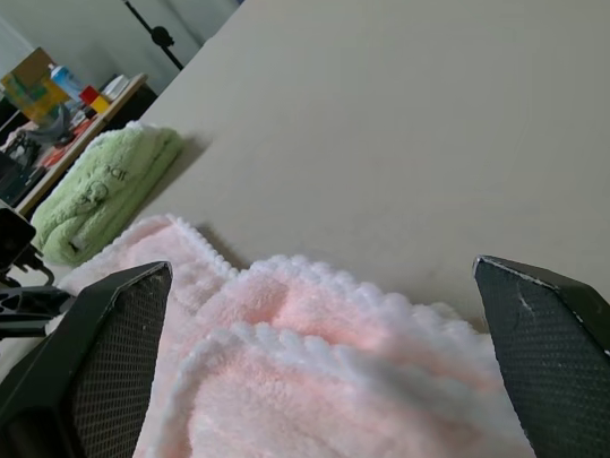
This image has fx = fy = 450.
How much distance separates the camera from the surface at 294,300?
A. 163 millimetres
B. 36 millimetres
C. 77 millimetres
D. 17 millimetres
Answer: A
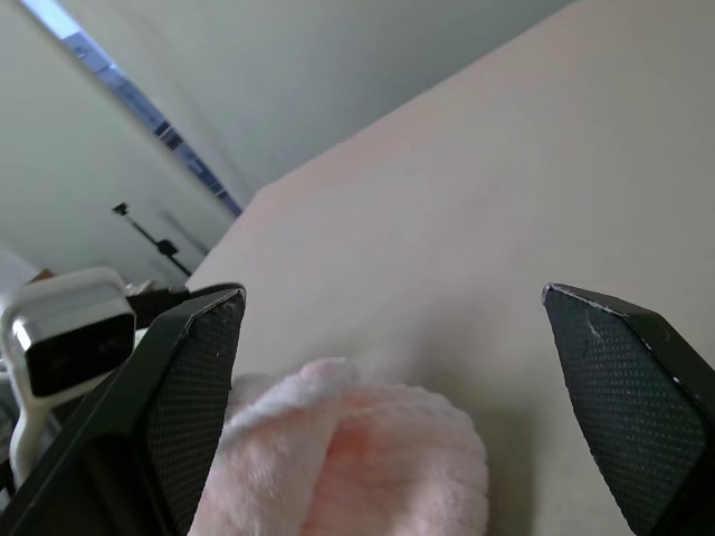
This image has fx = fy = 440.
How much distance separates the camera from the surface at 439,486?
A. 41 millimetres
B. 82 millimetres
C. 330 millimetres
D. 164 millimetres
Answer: D
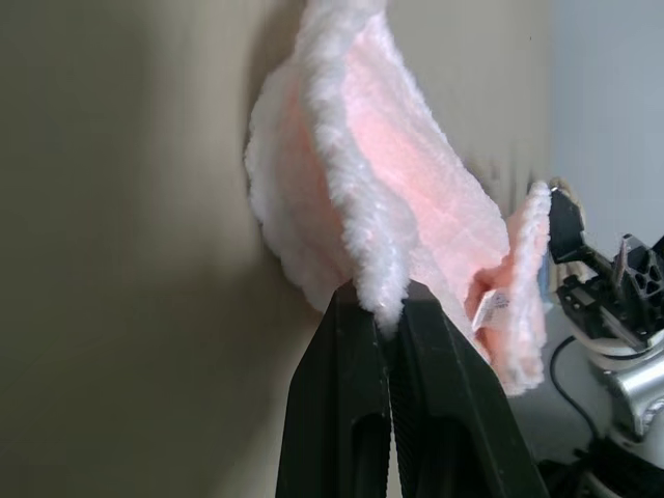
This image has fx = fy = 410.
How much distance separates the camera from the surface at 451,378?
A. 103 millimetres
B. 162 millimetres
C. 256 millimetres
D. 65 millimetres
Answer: D
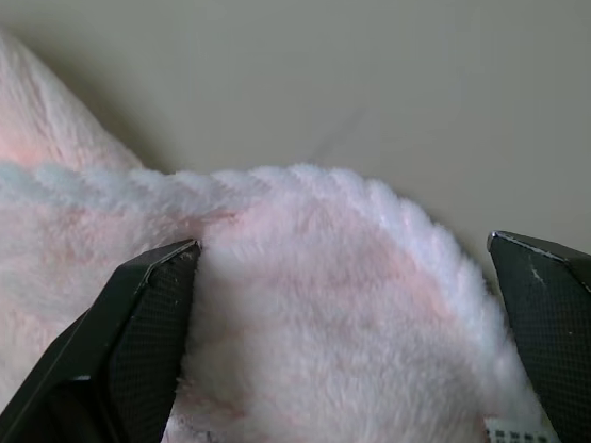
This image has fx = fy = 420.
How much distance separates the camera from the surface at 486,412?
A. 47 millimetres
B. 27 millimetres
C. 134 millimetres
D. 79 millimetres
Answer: D
